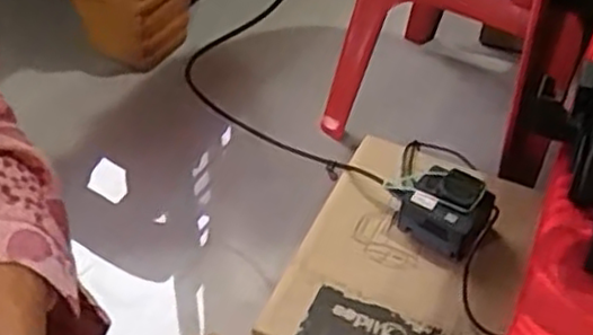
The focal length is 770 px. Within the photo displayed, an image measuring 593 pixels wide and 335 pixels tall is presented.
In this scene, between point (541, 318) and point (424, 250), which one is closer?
point (541, 318)

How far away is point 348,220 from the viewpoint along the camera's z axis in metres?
0.86

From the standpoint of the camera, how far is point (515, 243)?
33.99 inches

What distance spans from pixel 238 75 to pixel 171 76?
509mm

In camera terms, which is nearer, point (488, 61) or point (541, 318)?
point (541, 318)

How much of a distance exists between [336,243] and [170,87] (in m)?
1.19

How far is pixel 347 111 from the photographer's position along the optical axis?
125.3cm

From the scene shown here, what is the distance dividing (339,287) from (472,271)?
0.14 meters

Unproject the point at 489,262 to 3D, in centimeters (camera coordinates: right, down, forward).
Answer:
(20.0, 9.8, 79.3)

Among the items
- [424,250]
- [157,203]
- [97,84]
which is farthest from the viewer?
[157,203]

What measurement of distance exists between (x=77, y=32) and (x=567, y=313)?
1.26 m

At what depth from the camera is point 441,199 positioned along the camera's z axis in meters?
0.81

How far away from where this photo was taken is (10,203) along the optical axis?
331 millimetres

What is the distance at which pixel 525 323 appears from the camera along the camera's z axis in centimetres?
36.2

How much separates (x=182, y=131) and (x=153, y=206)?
0.849 ft

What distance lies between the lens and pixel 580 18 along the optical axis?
0.93 metres

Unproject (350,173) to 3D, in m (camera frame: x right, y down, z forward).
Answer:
(0.063, 0.006, 0.901)

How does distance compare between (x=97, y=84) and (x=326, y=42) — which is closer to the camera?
(x=326, y=42)

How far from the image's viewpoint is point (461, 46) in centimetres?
155.8

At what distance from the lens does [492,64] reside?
152.7cm

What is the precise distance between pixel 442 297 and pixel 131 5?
772 millimetres

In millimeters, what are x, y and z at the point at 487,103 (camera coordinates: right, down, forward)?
(344, -115, 1366)

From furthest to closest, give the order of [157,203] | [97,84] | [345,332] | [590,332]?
[157,203]
[97,84]
[345,332]
[590,332]
